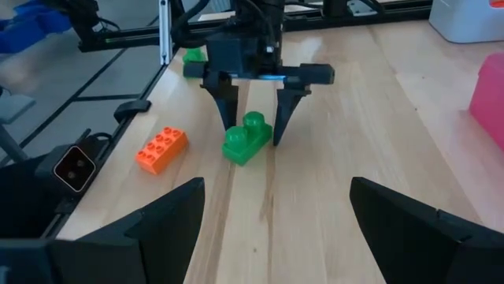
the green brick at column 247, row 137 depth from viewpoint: 30 centimeters.
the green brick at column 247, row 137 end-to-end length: 6 centimeters.
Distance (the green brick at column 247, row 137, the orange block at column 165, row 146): 10 centimeters.
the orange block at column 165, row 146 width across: 4 centimeters.
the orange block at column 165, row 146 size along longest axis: 6 centimeters.
